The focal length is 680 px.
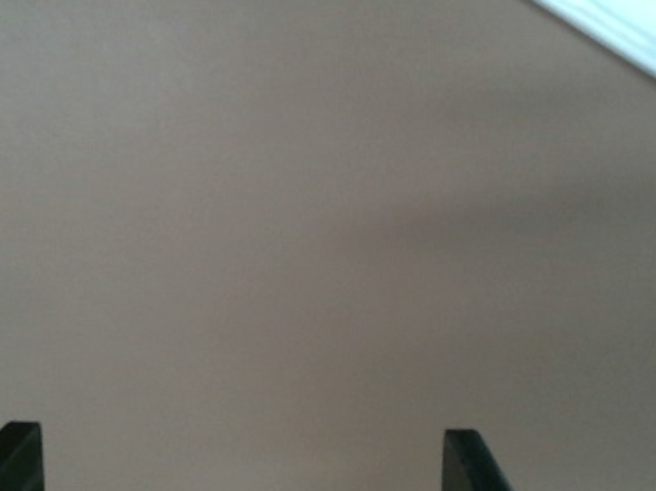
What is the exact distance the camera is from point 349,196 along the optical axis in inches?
20.13

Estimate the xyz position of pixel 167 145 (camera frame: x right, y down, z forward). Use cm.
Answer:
(-11.8, -7.4, 49.3)

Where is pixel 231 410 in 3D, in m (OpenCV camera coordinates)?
(-0.077, 0.130, 0.544)

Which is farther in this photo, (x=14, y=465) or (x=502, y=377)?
(x=502, y=377)

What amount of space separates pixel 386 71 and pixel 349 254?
13.9cm

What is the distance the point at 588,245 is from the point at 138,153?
34.7 cm

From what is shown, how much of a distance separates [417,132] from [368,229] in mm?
81

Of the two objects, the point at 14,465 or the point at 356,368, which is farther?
the point at 356,368

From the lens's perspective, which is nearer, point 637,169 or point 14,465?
point 14,465

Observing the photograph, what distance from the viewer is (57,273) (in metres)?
0.51

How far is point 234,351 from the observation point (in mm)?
533

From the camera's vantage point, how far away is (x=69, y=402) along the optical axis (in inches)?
21.05

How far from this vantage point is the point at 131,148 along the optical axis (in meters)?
0.49

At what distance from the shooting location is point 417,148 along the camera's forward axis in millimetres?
506

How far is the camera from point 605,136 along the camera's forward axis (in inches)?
20.20

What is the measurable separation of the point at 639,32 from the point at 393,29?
0.581 ft

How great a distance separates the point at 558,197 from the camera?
1.712 ft

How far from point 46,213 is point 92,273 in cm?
5.7

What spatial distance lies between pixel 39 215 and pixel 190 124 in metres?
0.14

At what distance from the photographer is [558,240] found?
52.9 centimetres

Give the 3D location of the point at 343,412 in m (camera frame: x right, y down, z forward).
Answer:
(0.012, 0.131, 0.548)
